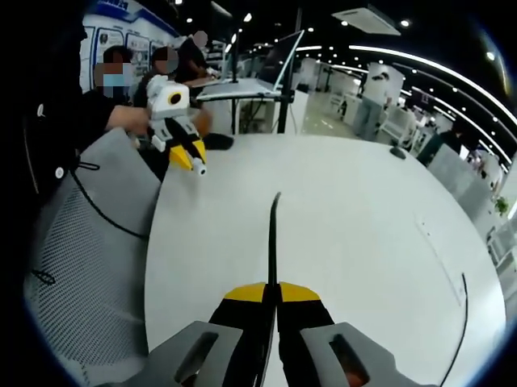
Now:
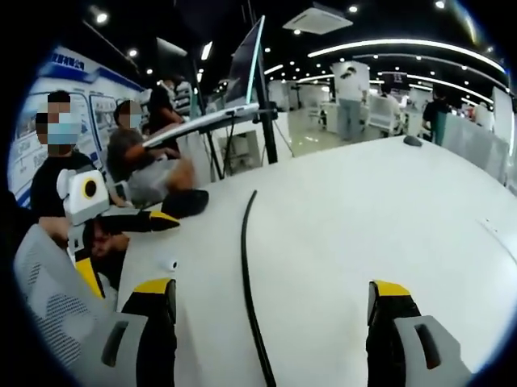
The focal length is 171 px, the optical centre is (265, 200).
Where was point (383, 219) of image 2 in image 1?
[331, 184]
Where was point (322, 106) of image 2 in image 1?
[346, 98]
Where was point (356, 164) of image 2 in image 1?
[335, 152]
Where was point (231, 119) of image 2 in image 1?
[259, 97]
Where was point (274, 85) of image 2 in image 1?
[307, 62]
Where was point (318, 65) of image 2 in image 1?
[356, 58]
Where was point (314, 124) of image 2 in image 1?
[333, 111]
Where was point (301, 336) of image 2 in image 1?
[265, 213]
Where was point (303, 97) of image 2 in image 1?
[332, 83]
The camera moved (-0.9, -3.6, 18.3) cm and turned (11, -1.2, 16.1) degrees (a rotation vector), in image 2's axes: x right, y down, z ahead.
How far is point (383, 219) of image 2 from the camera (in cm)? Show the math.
Same point in image 1: (331, 184)
Lens distortion: too large to triangulate
Depth: about 19.9 cm
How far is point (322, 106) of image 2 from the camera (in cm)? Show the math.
Same point in image 1: (346, 98)
Lens distortion: too large to triangulate
Depth: about 322.3 cm
